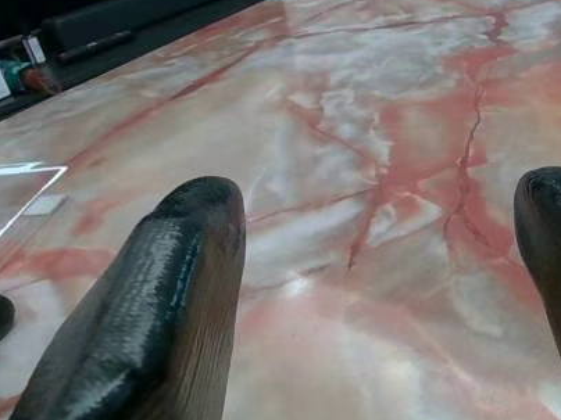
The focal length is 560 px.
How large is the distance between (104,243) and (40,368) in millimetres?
244

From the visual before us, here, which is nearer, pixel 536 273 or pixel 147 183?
pixel 536 273

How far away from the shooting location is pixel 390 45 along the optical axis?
1.643 ft

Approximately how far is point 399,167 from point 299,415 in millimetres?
166

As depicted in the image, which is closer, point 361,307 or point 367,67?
point 361,307

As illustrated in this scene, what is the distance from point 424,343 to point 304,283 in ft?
0.205

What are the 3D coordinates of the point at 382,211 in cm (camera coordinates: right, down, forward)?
(5.0, 0.1, 26.9)

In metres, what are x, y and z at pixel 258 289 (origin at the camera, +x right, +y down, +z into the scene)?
(-0.009, 0.034, 0.240)

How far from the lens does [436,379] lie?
175mm

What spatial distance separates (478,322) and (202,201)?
0.146m

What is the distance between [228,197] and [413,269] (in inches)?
6.13

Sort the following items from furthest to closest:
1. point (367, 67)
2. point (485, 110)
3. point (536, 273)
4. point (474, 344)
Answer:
point (367, 67)
point (485, 110)
point (474, 344)
point (536, 273)

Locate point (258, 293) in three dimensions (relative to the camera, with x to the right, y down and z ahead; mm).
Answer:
(-9, 36, 238)

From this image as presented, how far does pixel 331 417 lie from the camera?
0.171 metres

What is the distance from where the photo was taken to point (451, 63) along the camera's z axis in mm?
427

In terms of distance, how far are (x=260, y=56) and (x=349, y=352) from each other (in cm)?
41.8

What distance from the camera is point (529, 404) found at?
6.24 inches

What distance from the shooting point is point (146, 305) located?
2.46 inches

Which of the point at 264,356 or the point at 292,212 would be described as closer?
the point at 264,356

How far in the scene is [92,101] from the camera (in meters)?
0.535

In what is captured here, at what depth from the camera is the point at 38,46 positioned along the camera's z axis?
1.082 meters

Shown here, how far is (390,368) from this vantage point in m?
0.184

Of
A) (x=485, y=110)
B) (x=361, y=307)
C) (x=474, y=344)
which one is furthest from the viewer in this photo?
(x=485, y=110)
